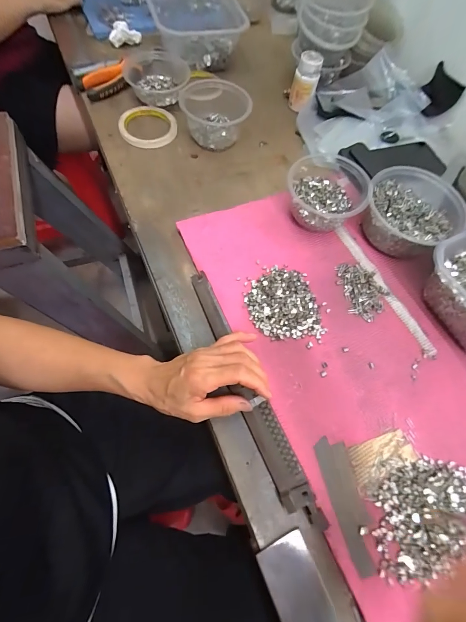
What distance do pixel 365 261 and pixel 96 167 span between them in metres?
1.283

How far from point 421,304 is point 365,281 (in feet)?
0.280

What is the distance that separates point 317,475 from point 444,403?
0.183 meters

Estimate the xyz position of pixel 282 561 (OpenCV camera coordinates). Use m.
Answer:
(0.048, 0.244, 0.295)

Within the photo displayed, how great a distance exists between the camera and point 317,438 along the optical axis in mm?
336

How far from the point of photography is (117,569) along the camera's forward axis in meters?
0.444

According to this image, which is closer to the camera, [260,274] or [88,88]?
[260,274]

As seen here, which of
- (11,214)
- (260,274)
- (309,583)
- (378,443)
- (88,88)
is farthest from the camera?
(88,88)

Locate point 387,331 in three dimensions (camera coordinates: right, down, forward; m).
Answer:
(0.204, 0.027, 0.395)

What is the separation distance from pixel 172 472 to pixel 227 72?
73.8cm

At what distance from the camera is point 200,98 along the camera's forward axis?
1.788ft

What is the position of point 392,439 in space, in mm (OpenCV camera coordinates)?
(181, 146, 342)

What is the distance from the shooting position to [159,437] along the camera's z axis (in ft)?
1.426

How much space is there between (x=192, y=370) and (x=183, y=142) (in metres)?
0.406

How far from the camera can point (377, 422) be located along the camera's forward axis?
34.8 centimetres

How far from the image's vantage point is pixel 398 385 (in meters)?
0.367

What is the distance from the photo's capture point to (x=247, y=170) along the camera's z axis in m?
0.509

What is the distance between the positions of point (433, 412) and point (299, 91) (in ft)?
1.874

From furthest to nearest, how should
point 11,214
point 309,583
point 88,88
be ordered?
point 88,88 → point 11,214 → point 309,583

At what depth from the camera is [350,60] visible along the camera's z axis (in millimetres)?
564

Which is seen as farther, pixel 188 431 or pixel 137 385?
pixel 188 431

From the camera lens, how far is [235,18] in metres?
0.638

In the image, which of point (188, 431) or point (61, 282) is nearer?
point (188, 431)
